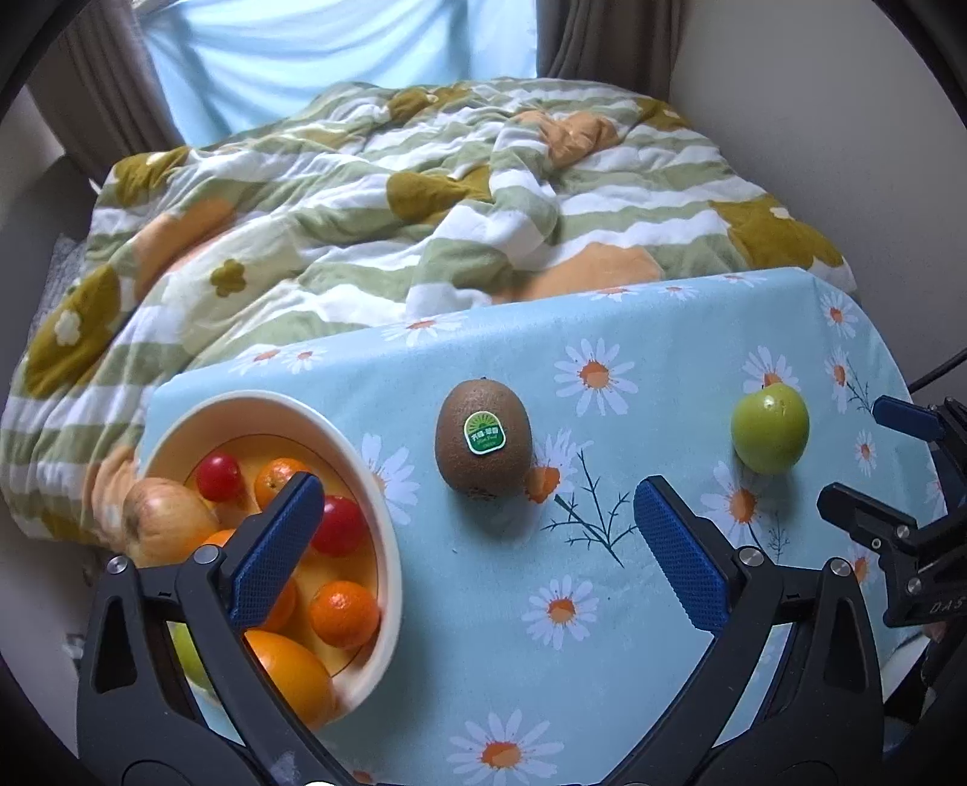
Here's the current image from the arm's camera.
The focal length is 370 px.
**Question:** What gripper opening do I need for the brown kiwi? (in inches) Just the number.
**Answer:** 1.9

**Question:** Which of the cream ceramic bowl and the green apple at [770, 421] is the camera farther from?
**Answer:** cream ceramic bowl

